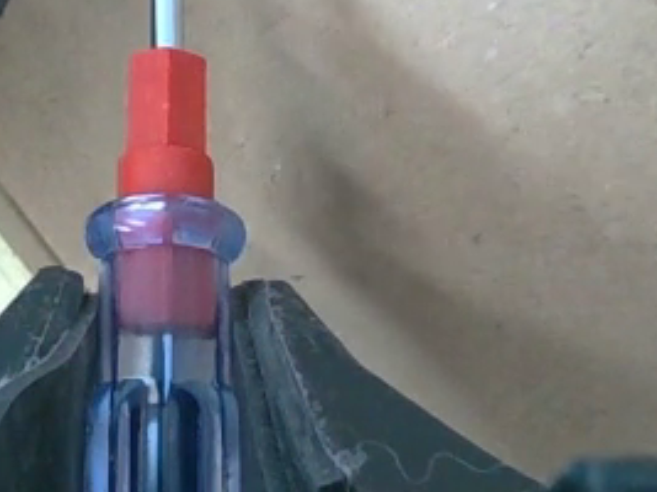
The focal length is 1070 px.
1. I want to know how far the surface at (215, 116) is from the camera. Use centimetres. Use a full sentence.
The camera is separated from the surface at (215, 116) by 18.0 cm.
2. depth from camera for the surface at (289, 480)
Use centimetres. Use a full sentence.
From where the picture was taken, the surface at (289, 480) is about 8.0 cm away.
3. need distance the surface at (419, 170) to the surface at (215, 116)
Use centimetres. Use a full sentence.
distance from the surface at (419, 170) to the surface at (215, 116) is roughly 3.7 cm
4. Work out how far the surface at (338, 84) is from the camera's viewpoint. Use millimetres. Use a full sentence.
In camera coordinates, the surface at (338, 84) has a depth of 168 mm.
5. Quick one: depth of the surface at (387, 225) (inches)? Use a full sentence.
From the lens, the surface at (387, 225) is about 6.8 in away.
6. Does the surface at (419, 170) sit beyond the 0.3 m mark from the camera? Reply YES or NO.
NO
